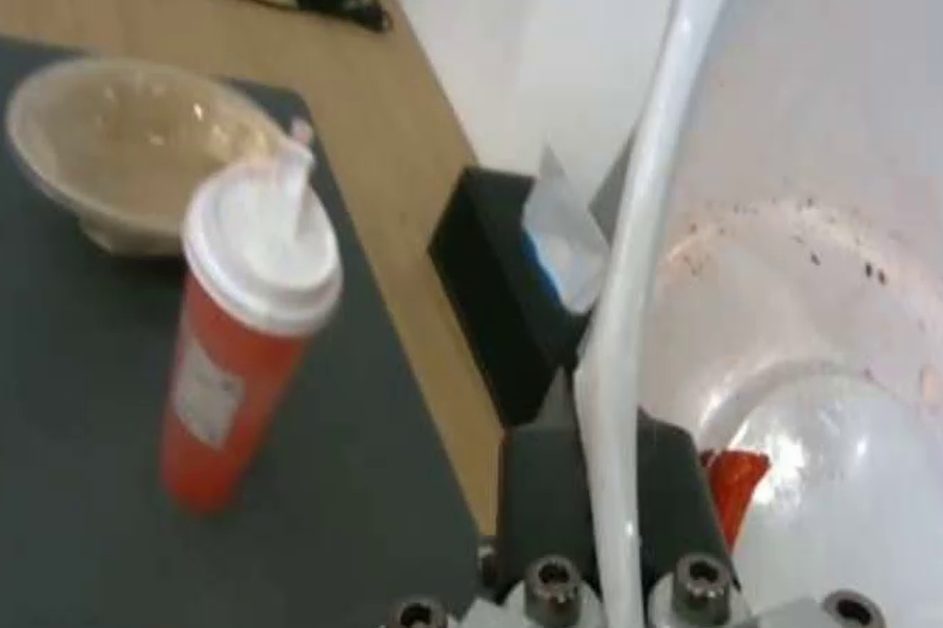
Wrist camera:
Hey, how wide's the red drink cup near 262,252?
Approx. 3.1 in
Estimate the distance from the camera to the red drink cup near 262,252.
Approx. 15.1 in
